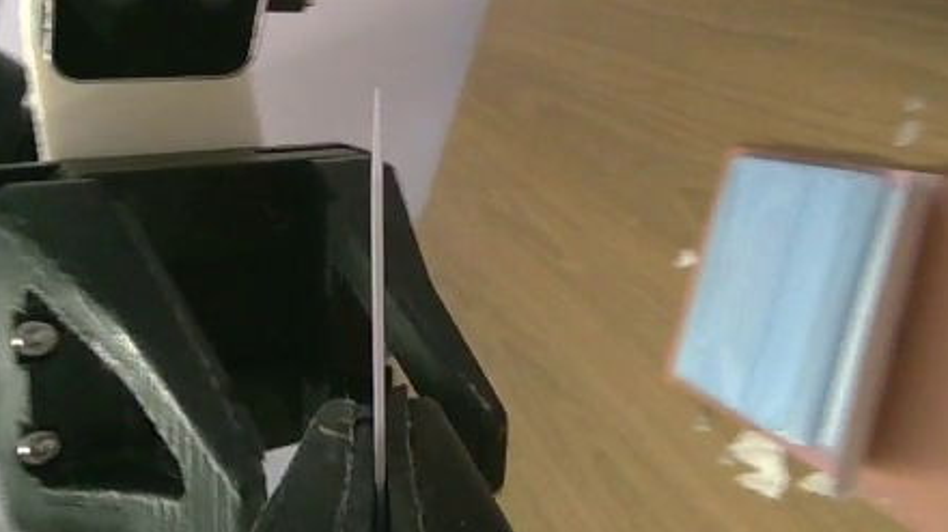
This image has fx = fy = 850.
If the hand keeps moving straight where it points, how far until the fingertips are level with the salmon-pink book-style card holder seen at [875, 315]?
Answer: About 5.7 inches
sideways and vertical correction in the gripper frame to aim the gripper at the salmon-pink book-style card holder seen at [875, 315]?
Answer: 6.2 inches to the right; 3.6 inches down
